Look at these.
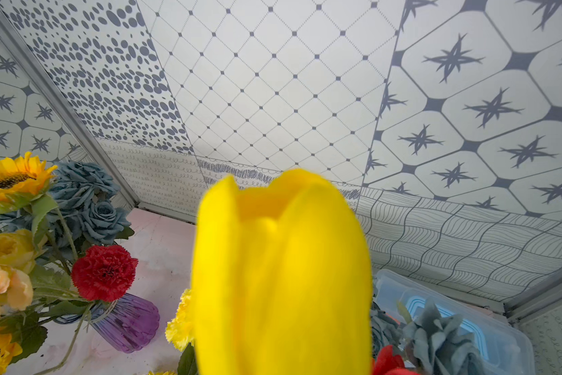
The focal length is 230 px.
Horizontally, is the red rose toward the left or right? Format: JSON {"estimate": "left"}
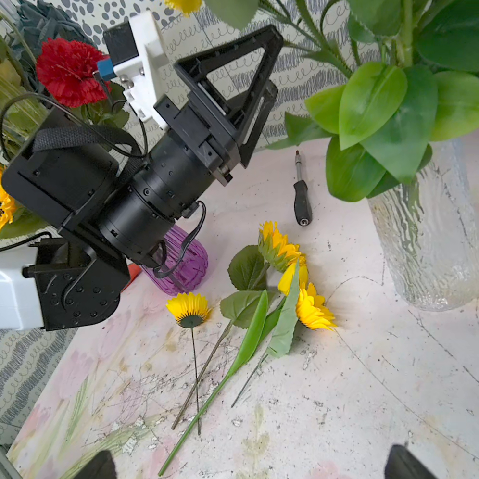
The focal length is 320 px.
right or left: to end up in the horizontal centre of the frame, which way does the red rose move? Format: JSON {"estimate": "right"}
